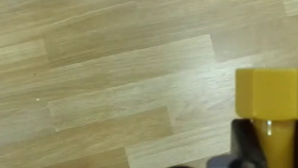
The wooden table near column 0, row 61 is how far from the camera (m)? Answer in JSON.
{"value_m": 0.386}
Pixel column 229, row 39 is how far from the camera (m)? Answer in JSON.
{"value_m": 0.386}
Pixel column 210, row 65 is how far from the camera (m)? Answer in JSON.
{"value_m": 0.386}
Pixel column 102, row 156 is how far from the camera (m)? Answer in JSON.
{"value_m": 0.387}
Pixel column 278, row 132 is how far from the camera (m)? Answer in JSON.
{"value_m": 0.153}
